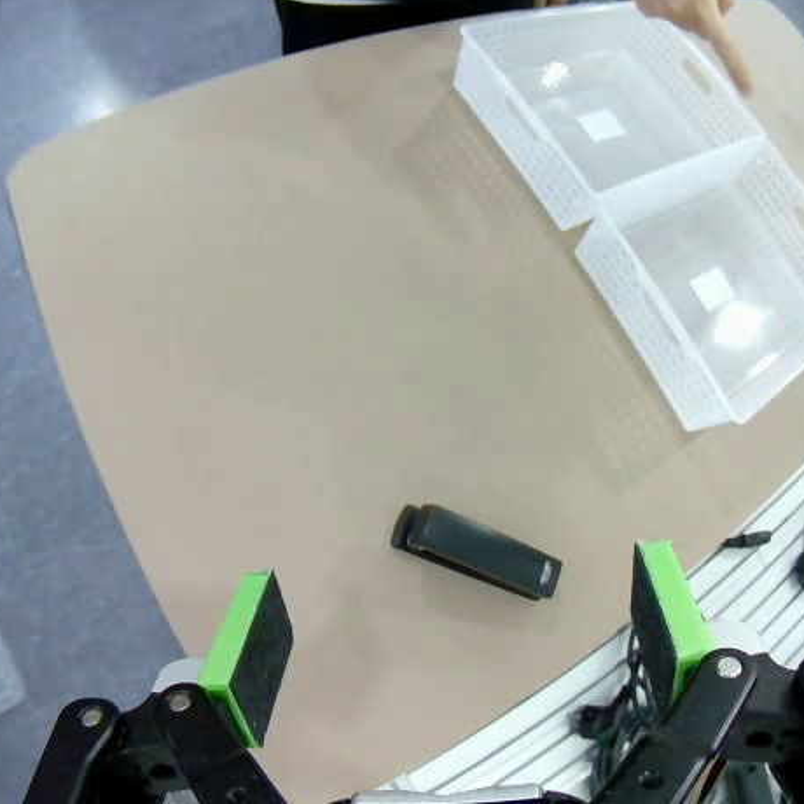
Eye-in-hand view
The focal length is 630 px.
### Let me know the depth of the black stapler.
41.0 centimeters.

### Estimate the actual length of the black stapler.
12.4 centimeters.

### The black stapler: how wide?
3.7 centimeters.

### Give the depth of the tan table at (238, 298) relative to the camera.
47.9 centimeters.

